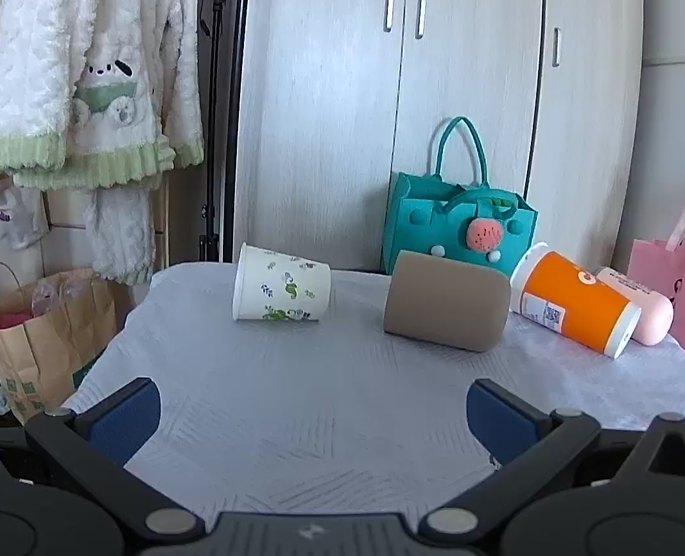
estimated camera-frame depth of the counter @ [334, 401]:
12.6 inches.
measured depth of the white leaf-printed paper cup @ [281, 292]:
15.7 inches.
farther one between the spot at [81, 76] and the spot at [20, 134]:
The spot at [81, 76].
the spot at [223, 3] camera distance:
41.2 inches.
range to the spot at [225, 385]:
12.6 inches.
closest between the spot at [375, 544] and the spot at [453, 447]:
The spot at [375, 544].
